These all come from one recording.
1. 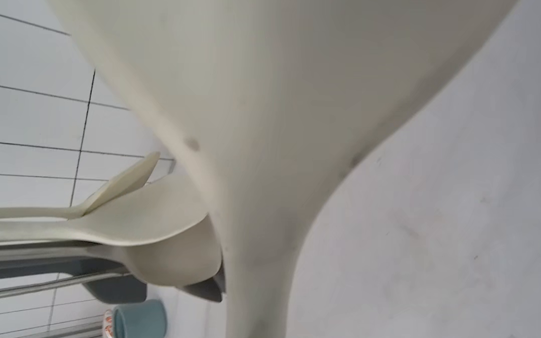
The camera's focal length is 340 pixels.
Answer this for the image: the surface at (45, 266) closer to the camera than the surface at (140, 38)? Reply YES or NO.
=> NO
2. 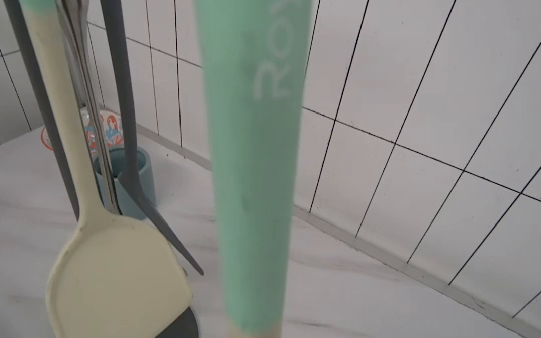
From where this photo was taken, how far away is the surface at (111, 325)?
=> about 21.4 cm
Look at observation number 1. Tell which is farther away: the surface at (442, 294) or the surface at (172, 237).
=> the surface at (172, 237)
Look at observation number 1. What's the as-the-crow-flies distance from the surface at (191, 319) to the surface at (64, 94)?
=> about 34.4 cm
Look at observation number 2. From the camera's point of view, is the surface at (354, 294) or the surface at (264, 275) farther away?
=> the surface at (354, 294)
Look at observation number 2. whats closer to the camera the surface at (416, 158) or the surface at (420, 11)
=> the surface at (420, 11)
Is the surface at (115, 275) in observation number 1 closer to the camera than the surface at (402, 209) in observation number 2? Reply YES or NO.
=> YES
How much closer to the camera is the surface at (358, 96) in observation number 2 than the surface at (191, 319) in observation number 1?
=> 7.5 cm
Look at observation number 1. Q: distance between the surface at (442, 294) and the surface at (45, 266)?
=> about 33.0 cm
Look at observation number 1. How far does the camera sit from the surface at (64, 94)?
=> about 43.7 cm
